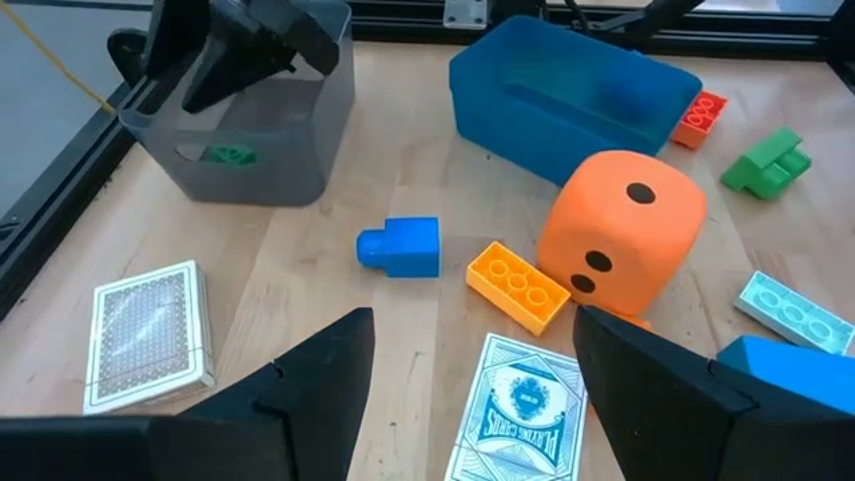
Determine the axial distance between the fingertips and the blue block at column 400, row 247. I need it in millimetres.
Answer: About 182 millimetres along the axis.
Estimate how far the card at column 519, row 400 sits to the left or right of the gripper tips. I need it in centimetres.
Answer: 4.0 centimetres to the right, more or less.
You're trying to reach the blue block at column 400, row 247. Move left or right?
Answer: Left for the blue block at column 400, row 247.
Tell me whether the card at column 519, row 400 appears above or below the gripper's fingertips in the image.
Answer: The card at column 519, row 400 appears below the gripper's fingertips in the image.
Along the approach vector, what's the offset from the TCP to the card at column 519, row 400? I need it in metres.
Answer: 0.106 metres forward.
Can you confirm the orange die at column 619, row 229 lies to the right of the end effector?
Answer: Yes.
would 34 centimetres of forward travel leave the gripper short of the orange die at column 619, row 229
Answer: No.
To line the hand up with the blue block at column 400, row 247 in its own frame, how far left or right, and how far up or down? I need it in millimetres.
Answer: The gripper should go 32 millimetres to the left and 48 millimetres down.
